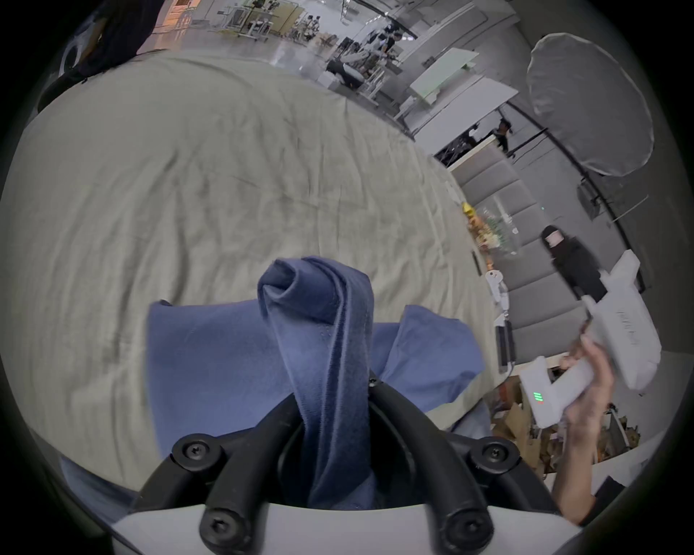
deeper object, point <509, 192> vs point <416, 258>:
point <509, 192>
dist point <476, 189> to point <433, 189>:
443 mm
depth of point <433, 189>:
683 mm
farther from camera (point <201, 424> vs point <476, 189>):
point <476, 189>
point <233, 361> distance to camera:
151 mm
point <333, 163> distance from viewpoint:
369 mm
